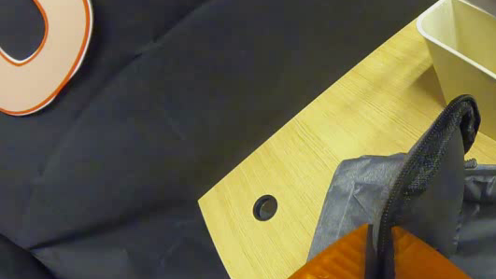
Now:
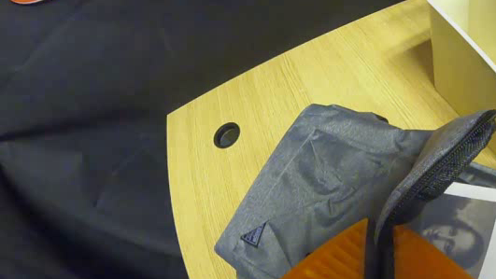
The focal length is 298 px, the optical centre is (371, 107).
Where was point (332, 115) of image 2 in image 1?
[364, 165]
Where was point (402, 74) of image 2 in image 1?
[415, 109]
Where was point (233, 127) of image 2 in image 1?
[269, 199]
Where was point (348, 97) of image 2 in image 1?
[373, 144]
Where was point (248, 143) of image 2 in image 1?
[289, 210]
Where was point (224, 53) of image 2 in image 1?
[237, 128]
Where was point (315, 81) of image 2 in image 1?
[334, 137]
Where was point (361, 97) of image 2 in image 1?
[385, 141]
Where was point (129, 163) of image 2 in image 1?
[172, 252]
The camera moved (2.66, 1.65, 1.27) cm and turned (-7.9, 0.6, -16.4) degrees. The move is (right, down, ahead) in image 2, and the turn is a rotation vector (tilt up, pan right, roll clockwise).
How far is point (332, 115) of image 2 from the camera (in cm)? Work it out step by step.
Same point in image 1: (364, 165)
Lens distortion: too large to triangulate
Depth by eye ≈ 44.8 cm
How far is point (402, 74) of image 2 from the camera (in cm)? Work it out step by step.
Same point in image 1: (415, 109)
Lens distortion: too large to triangulate
Depth by eye ≈ 52.9 cm
